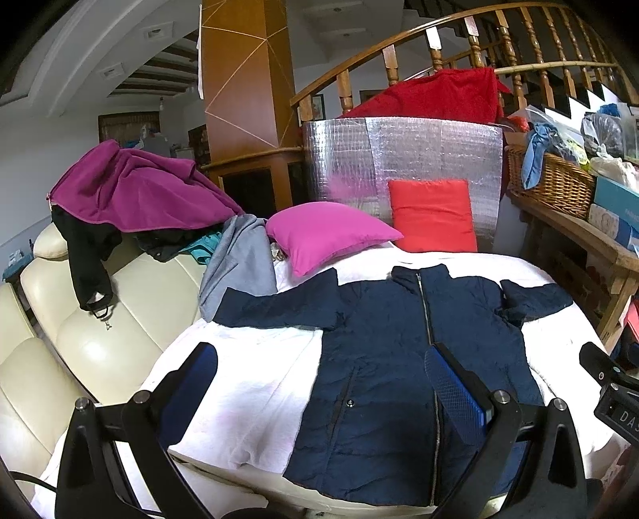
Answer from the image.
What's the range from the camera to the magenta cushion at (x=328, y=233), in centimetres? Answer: 72.3
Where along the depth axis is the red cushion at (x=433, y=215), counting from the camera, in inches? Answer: 37.2
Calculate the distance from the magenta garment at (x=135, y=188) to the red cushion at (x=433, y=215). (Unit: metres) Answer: 1.081
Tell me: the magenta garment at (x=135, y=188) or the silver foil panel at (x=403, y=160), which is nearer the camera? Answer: magenta garment
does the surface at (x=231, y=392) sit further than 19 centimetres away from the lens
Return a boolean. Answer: true
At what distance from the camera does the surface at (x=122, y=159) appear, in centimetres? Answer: 47.0
